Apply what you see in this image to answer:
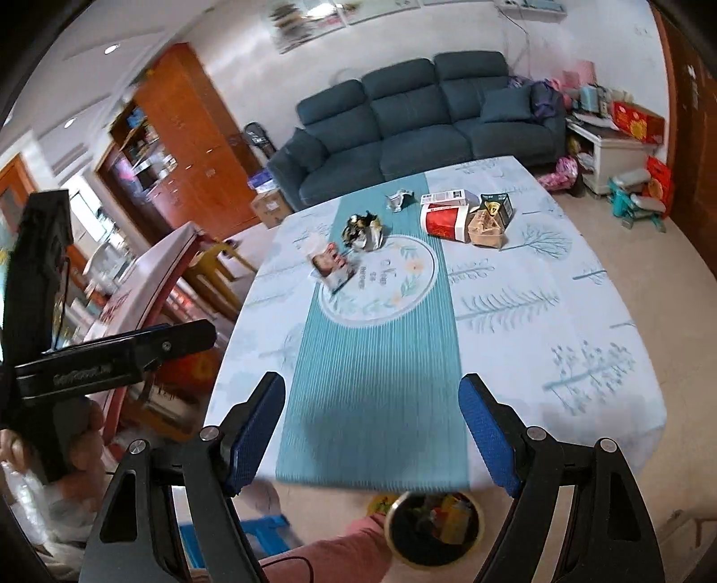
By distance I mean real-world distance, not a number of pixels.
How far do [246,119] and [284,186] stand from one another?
1207 millimetres

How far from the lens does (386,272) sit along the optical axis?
1.372ft

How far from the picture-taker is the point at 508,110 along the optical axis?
1275 mm

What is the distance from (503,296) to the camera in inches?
12.56

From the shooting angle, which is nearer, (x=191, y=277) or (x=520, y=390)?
(x=520, y=390)

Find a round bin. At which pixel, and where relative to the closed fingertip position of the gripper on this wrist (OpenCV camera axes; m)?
(433, 525), offset (0.177, 0.589, 0.470)

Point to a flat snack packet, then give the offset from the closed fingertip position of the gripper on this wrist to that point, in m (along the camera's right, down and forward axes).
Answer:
[332,267], offset (-0.062, -0.100, 0.292)

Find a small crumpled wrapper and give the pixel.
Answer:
(400, 200)

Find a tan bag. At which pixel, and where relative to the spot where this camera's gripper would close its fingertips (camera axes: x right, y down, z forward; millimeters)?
[486, 227], offset (169, -156, 239)

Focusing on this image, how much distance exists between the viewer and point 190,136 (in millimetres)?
1842

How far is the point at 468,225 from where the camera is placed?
15.10 inches

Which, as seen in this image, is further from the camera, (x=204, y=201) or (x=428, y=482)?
(x=204, y=201)

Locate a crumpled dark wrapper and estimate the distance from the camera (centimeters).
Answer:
[363, 231], 46.6 centimeters

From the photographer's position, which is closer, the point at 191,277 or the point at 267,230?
the point at 191,277

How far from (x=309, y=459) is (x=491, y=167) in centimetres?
64.1

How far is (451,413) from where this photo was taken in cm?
25.7

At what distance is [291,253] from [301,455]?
41.1 cm

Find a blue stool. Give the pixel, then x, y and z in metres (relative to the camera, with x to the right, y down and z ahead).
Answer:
[269,534], at (-0.364, 0.804, 0.684)

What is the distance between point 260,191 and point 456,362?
2.560 meters

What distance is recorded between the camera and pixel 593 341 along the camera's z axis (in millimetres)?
235

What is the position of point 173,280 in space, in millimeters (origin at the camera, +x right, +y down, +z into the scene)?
(-925, -131, 1037)

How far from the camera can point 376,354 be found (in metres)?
0.334

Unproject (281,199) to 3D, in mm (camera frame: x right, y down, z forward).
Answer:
(-805, -970, 2230)
